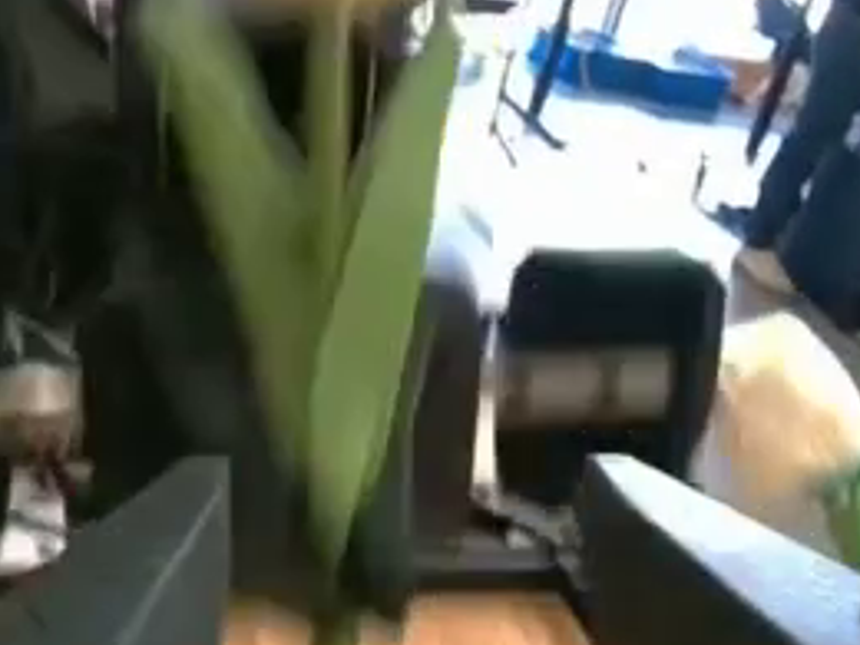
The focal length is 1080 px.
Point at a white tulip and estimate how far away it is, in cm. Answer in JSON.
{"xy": [792, 418], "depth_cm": 24.2}
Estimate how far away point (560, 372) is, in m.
0.228
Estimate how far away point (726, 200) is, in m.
4.042
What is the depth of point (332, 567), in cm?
14.2
